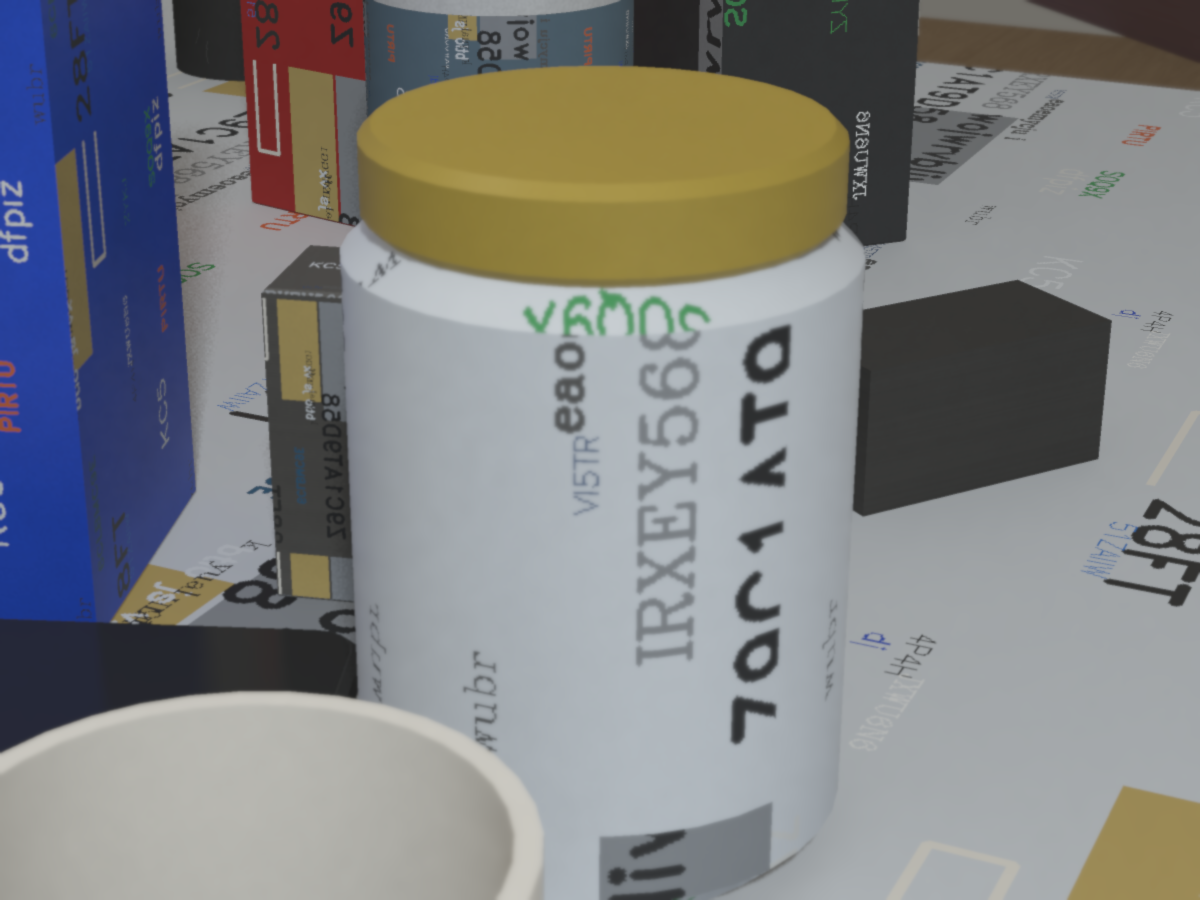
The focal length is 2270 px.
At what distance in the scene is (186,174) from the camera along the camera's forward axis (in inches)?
29.26

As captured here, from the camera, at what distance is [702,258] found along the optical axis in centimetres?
31.3

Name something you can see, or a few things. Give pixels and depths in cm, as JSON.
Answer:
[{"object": "block", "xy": [975, 392], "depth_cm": 49.9}]

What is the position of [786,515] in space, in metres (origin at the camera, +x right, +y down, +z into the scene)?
(0.027, 0.010, 0.333)

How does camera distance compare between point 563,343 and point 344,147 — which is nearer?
point 563,343

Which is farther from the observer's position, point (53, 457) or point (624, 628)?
point (53, 457)

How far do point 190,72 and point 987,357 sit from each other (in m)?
0.46

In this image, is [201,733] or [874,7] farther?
[874,7]

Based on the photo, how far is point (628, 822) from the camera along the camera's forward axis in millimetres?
341

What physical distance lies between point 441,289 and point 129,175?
0.483ft

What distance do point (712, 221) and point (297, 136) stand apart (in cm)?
40.0

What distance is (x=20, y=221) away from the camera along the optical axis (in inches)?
16.00

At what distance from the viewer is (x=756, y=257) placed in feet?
1.04

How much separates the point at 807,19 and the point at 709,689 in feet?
1.13

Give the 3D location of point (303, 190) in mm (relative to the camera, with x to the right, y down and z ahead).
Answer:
(-91, -80, 697)

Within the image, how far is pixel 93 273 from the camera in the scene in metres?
0.43

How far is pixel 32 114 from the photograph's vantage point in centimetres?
39.8

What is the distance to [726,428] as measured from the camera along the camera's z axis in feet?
1.05
